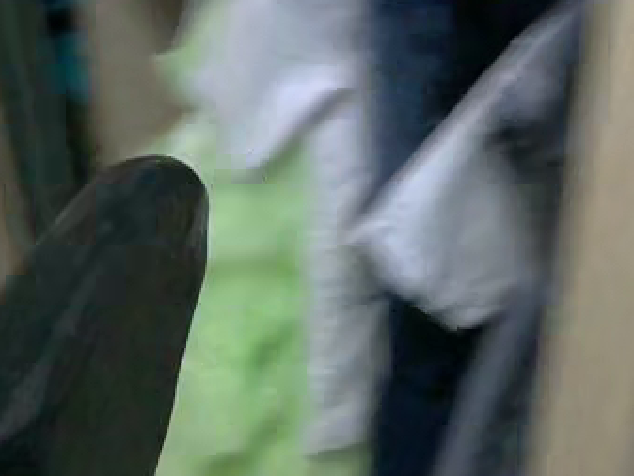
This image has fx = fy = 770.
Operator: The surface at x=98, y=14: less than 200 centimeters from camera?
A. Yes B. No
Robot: A
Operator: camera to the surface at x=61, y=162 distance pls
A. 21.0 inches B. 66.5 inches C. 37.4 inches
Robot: C
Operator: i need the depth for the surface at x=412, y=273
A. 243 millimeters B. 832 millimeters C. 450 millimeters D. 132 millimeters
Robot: C
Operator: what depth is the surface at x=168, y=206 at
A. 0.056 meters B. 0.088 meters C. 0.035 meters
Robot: B
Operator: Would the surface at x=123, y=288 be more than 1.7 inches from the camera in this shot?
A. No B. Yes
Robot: B
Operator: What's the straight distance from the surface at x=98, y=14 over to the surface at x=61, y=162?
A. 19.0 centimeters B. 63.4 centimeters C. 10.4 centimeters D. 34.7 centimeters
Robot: A
